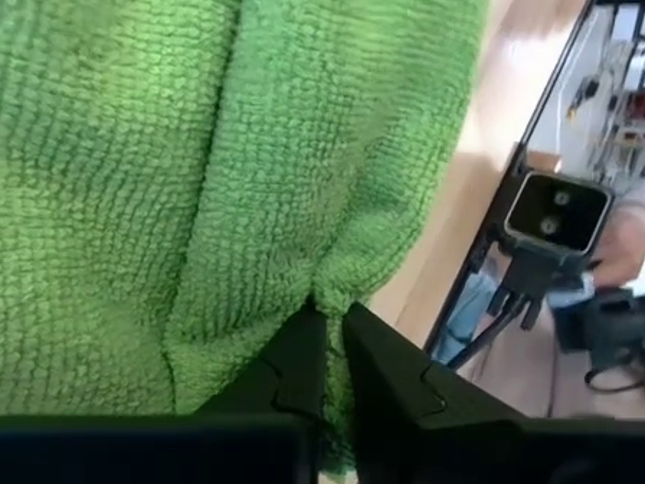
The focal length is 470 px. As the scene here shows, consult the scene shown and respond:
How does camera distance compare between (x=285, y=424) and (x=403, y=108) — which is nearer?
(x=285, y=424)

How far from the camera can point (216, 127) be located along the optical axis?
8.8 cm

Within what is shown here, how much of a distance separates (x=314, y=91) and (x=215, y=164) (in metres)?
0.02

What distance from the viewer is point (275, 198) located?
0.09 m

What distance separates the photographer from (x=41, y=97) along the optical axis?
69mm

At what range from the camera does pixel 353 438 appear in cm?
8.7

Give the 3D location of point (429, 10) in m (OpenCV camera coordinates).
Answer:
(0.023, -0.051, 0.103)

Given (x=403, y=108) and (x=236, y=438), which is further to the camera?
(x=403, y=108)

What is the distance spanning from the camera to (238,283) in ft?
0.30

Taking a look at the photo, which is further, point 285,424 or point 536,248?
point 536,248

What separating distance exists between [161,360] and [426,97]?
0.269 feet

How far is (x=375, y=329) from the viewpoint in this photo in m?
0.09

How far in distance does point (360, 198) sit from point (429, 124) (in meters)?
0.02

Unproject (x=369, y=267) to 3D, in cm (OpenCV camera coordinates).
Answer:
(1.0, 0.5, 10.2)

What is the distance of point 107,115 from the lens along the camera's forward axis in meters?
0.08

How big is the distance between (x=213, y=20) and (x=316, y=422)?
7.1 cm

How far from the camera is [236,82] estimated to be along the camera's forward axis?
87mm

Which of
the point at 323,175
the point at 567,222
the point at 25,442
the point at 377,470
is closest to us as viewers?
the point at 25,442

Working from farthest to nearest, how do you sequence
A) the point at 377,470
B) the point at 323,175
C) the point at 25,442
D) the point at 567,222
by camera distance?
the point at 567,222 > the point at 323,175 > the point at 377,470 > the point at 25,442

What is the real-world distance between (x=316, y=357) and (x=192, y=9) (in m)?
0.06

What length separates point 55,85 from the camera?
0.07 m

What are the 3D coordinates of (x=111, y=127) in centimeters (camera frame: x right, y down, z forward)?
(-3.6, -2.0, 7.7)
